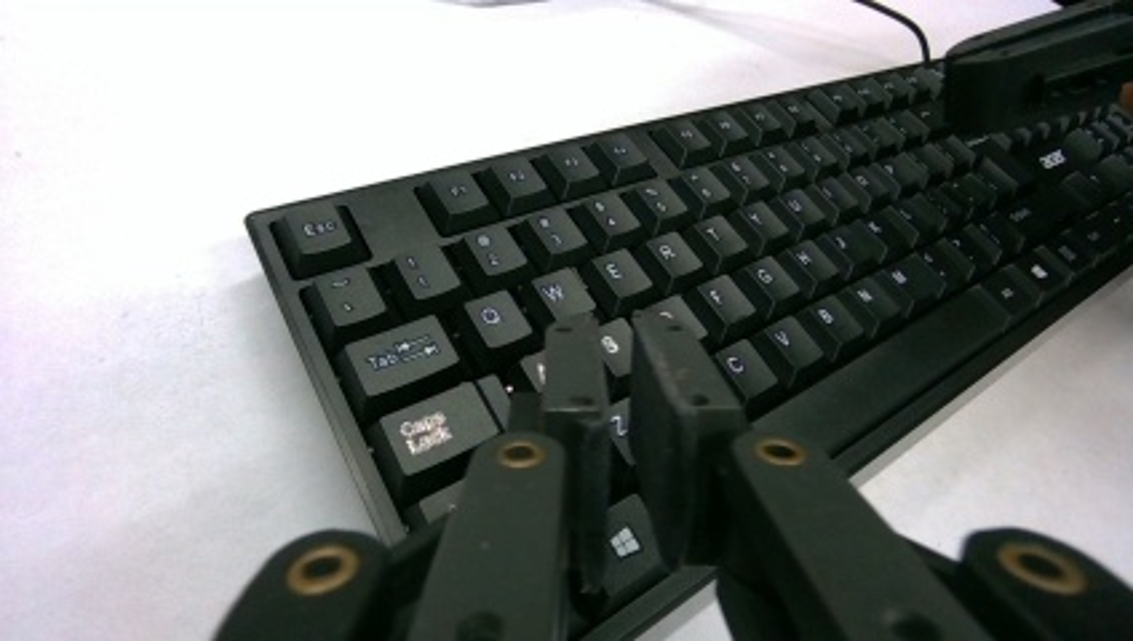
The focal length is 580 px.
Does nudging the space bar toward the right edge of the picture mean closing in on the key at (399, 364) sideways?
no
To start with the rightmost of the two items in the image, which should the arm pick up, the space bar or the key at (399, 364)?
the space bar
